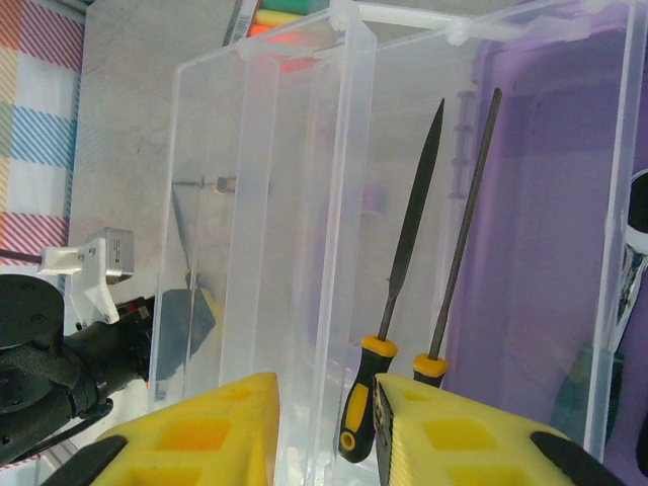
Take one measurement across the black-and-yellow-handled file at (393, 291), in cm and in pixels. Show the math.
True span ≈ 17.3 cm
Edge pixels: (349, 460), (443, 103)
Span in pixels = √((443 - 349)² + (460 - 103)²) = 369 px
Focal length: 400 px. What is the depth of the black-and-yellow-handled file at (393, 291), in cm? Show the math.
Distance from the camera = focal length · true span / span in pixels = 400 · 17.3 / 369 = 18.8 cm
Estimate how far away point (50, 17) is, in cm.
66.9
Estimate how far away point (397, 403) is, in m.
0.07
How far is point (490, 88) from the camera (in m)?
0.17
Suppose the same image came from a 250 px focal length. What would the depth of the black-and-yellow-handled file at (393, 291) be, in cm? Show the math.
Distance from the camera = focal length · true span / span in pixels = 250 · 17.3 / 369 = 11.7 cm
